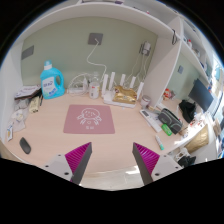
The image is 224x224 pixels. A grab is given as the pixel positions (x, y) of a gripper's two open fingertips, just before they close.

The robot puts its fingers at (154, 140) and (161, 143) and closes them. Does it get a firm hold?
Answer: Yes

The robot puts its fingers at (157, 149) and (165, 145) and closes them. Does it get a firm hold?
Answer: Yes

